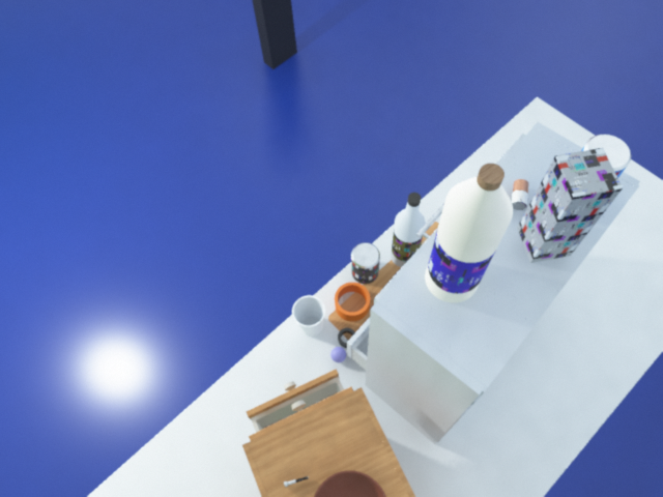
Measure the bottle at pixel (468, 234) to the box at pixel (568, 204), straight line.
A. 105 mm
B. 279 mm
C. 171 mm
C
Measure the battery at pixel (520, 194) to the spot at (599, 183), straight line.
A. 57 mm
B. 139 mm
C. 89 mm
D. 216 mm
D
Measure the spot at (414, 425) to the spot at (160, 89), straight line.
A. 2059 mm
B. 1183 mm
A
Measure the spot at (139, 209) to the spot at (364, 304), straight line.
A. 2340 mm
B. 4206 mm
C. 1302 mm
C
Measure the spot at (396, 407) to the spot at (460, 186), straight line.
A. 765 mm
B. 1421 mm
A
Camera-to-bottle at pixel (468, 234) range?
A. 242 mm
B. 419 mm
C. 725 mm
C
